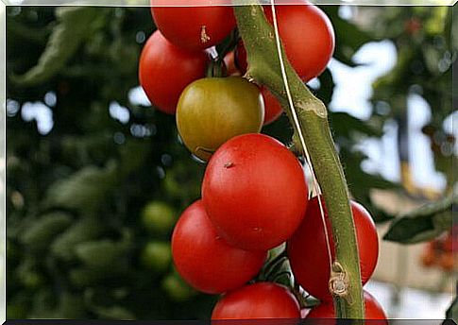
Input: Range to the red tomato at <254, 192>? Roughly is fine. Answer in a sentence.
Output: It's 761mm away.
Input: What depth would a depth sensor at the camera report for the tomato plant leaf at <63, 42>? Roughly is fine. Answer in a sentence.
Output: It's 1138mm away.
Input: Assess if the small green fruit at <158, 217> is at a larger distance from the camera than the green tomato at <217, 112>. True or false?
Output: True
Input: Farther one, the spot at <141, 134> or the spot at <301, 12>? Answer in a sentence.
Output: I think the spot at <141, 134>.
